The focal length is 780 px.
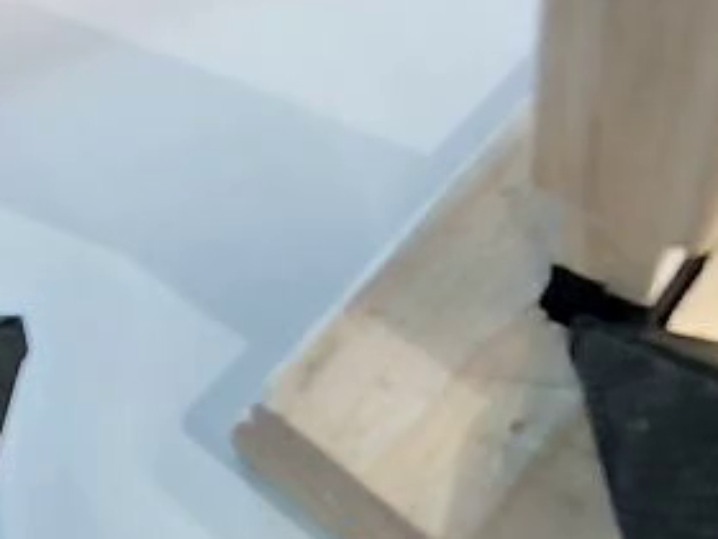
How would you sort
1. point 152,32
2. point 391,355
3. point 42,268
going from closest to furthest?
point 391,355, point 42,268, point 152,32

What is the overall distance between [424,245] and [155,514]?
0.055 meters

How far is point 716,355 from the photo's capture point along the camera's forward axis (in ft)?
0.254

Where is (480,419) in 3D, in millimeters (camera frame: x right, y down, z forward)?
(15, 19, 100)

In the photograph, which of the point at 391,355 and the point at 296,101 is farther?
the point at 296,101

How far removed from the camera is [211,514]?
111 mm

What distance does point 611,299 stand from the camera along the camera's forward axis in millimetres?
103

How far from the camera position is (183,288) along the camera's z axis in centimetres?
13.0

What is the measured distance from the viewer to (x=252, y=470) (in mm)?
114

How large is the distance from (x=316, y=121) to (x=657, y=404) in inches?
3.67

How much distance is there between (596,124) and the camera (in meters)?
0.074

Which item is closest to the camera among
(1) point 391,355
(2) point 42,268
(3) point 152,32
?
(1) point 391,355

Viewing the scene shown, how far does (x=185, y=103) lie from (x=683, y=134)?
0.345ft

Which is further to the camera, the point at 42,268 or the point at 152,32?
the point at 152,32

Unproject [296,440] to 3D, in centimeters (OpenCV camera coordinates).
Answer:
(-0.8, 2.2, 9.9)

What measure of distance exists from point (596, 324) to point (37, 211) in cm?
9.6

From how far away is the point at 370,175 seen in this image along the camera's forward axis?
148mm

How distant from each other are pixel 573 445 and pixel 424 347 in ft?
0.072

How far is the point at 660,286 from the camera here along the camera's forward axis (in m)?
0.100

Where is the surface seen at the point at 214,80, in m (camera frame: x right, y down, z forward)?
(-0.029, -0.038, 0.157)

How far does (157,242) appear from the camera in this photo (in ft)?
0.442
